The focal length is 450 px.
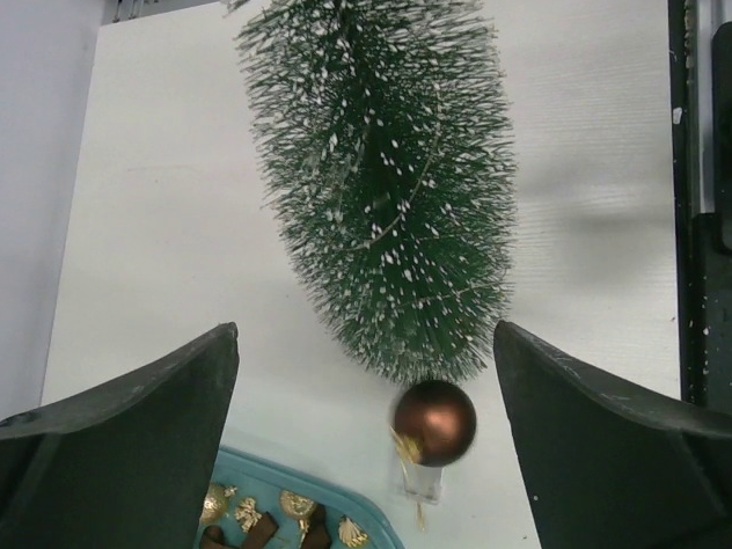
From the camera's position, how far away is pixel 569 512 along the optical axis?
9.4 cm

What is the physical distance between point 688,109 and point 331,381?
1.363ft

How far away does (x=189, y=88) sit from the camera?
57.2cm

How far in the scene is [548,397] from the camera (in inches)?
4.09

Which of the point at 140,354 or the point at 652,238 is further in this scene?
the point at 140,354

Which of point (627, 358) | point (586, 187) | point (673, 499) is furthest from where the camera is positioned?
point (586, 187)

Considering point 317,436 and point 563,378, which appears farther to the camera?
point 317,436

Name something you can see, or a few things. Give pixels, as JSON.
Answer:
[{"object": "small clear block", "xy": [423, 481]}, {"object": "shiny brown ball ornament", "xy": [433, 421]}]

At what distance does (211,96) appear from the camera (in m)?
0.560

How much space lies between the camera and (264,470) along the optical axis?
0.387 meters

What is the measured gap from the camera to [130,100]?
1.977 ft

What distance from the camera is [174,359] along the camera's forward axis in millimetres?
110

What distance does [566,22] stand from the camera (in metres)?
0.437

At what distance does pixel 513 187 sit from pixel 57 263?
1.919ft

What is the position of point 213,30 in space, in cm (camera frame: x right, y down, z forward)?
(-19.4, -31.0, 57.4)

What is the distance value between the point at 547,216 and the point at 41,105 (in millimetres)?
630

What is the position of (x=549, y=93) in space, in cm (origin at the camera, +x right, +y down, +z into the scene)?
(17.7, -17.5, 43.2)

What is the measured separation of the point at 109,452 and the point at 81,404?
0.012 metres
